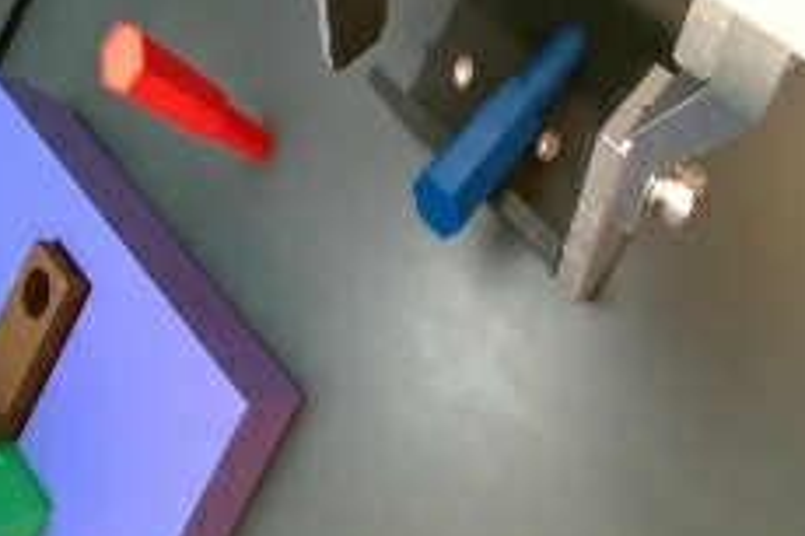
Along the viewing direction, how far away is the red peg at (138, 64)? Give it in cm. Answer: About 21.7 cm from the camera.
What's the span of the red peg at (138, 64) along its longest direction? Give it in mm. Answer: 98 mm, roughly.
